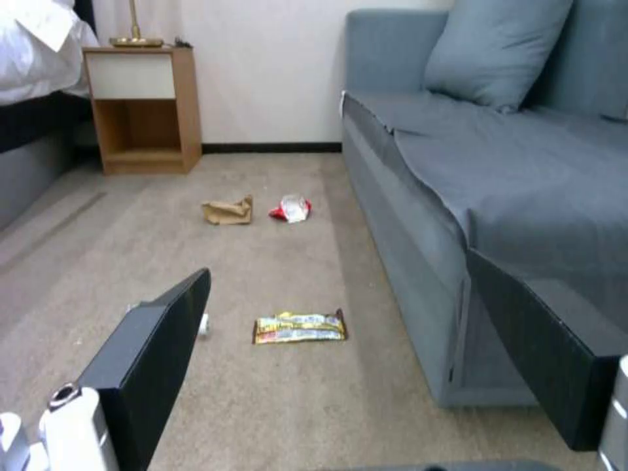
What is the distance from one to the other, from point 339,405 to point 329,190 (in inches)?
36.62

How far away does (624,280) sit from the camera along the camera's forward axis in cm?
42.3

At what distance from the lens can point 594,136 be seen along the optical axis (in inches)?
29.72

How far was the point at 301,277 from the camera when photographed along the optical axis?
893 millimetres

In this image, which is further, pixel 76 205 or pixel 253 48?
pixel 253 48

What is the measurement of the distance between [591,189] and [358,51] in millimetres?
1335

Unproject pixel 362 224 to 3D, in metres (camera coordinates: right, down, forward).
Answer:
(0.176, -0.022, 1.165)

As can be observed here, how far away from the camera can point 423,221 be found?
21.94 inches

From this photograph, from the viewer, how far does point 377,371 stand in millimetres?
637

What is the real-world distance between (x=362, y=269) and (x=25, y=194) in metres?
1.289

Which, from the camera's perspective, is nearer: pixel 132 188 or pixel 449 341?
pixel 449 341

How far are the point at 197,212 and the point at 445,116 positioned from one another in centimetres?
89.4

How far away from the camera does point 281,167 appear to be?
1.698 meters

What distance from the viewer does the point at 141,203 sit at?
1.289 m

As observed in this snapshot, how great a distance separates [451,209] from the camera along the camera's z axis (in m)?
0.452

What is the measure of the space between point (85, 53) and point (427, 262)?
158.4 cm

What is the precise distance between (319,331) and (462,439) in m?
0.315

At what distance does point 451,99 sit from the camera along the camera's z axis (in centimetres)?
126.3

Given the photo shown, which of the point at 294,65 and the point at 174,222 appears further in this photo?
the point at 294,65

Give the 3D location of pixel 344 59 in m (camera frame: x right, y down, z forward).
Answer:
(0.161, -0.682, 1.695)

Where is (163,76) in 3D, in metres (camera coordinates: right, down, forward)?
(-0.673, -0.524, 1.444)

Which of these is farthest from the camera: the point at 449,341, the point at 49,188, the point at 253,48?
the point at 253,48

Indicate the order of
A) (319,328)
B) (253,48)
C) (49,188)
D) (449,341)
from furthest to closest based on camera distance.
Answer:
(253,48), (49,188), (319,328), (449,341)
